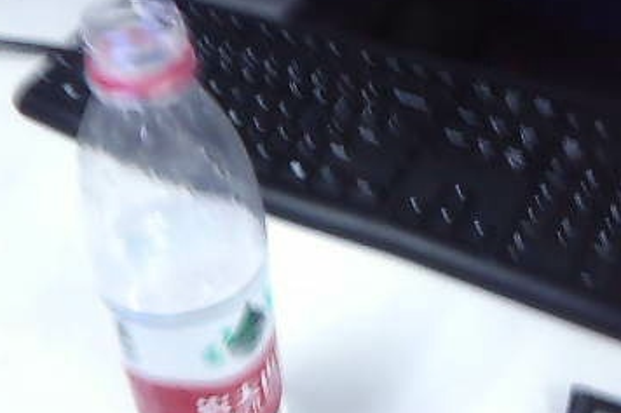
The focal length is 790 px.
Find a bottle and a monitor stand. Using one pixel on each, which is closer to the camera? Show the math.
Bottle: at (170, 183), depth ≈ 24.3 cm
Monitor stand: at (436, 0), depth ≈ 52.0 cm
Compare the depths: 24.3 < 52.0
Closer to the camera: bottle
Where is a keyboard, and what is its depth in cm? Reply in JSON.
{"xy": [545, 196], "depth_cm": 44.2}
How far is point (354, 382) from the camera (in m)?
0.390
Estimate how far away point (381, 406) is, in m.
0.379
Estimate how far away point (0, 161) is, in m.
0.536
